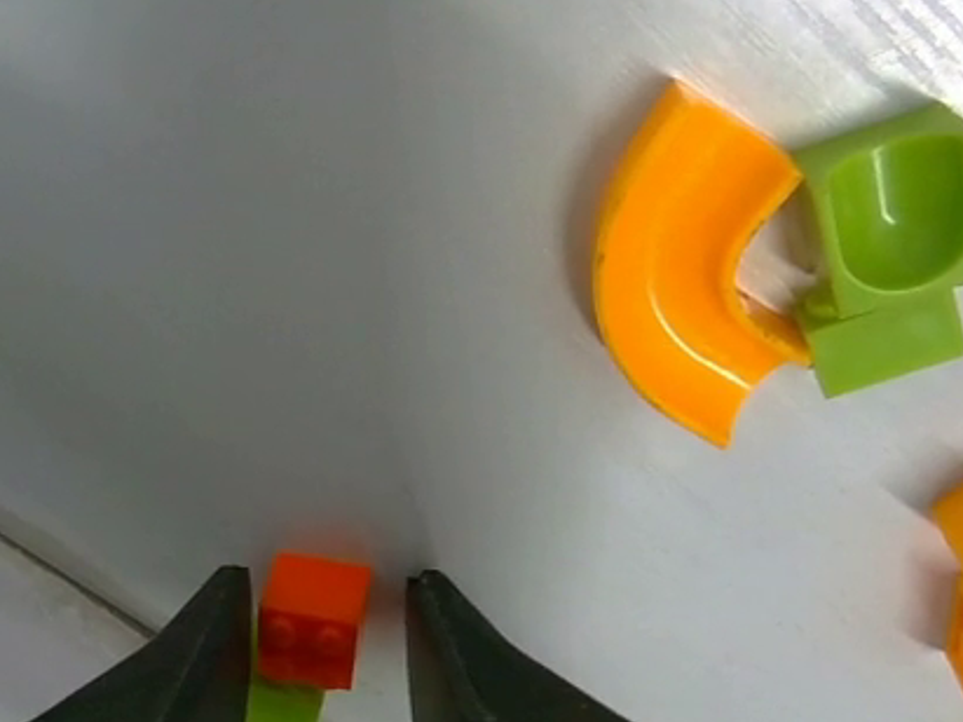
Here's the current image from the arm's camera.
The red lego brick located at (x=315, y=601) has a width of 1.5 cm.
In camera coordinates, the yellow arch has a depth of 10.2 cm.
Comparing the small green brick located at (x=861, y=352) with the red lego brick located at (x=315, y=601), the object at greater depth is the red lego brick.
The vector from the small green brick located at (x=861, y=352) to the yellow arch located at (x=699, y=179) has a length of 2.9 cm.
